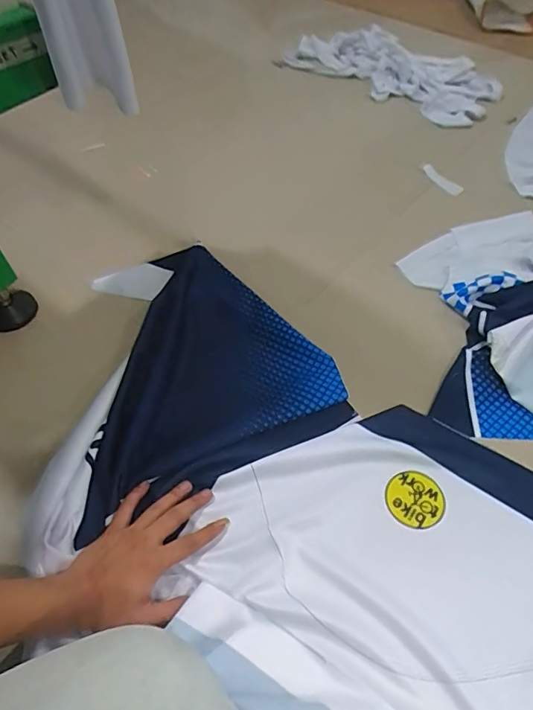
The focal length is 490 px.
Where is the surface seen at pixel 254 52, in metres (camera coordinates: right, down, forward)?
(-0.034, -0.900, 1.446)

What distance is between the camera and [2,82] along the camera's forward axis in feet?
1.685

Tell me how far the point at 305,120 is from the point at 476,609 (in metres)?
1.028

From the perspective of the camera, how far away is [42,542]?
0.514 metres

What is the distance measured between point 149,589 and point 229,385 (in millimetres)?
269

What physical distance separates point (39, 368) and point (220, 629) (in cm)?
44.1

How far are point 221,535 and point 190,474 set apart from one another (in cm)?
8.3

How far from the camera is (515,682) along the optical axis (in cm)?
46.2

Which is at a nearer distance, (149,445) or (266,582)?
(266,582)

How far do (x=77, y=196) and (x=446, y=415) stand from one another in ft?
2.454

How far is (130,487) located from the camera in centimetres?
58.2

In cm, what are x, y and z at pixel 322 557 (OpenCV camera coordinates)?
(6.2, 22.2, 53.3)

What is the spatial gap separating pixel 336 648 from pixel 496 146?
0.895 m

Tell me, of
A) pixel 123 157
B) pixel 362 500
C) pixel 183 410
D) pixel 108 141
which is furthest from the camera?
pixel 123 157

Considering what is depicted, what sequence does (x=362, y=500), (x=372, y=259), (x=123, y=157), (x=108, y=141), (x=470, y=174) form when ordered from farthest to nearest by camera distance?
1. (x=123, y=157)
2. (x=108, y=141)
3. (x=470, y=174)
4. (x=372, y=259)
5. (x=362, y=500)

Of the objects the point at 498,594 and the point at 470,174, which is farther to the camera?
the point at 470,174

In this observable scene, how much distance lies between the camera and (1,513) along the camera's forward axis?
0.567 m

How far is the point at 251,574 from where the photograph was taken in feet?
1.697

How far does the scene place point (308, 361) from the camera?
676 millimetres

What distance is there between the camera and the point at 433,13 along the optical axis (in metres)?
1.288

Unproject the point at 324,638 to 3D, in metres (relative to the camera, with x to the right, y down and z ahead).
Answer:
(0.058, 0.287, 0.491)

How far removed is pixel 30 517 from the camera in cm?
52.7

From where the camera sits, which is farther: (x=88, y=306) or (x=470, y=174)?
(x=470, y=174)
